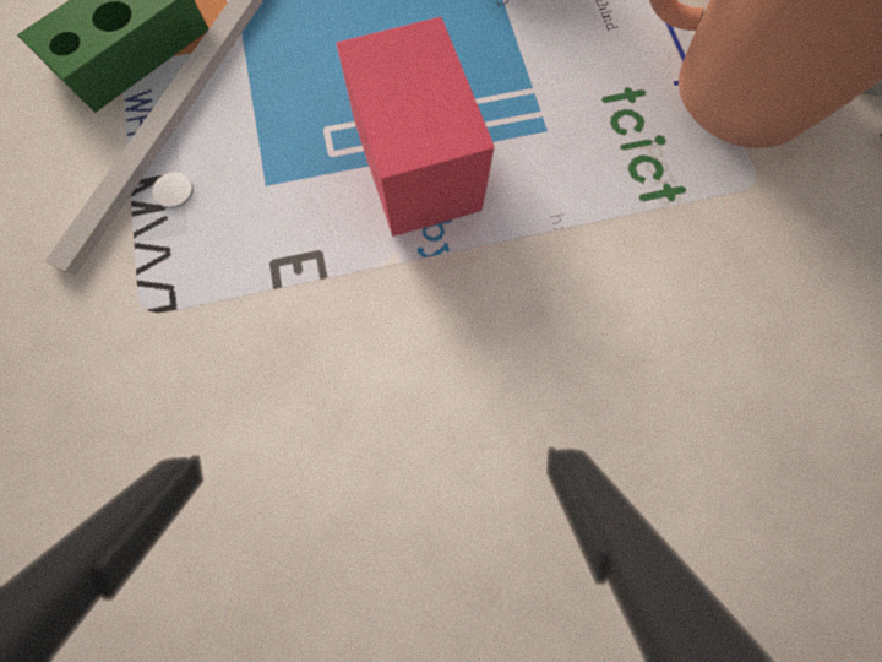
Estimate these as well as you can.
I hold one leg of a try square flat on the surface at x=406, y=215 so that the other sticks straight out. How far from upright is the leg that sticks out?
90 deg
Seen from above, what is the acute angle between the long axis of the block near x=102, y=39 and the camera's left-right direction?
47 deg
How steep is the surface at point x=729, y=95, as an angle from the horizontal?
83 deg
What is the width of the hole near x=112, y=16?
0.02 metres
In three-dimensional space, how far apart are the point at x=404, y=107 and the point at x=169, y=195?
0.13 metres
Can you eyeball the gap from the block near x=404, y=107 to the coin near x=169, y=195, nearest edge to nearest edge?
0.09 metres
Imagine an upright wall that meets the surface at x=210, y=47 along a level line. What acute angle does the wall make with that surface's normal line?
1 deg
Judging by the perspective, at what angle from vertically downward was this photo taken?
15 deg
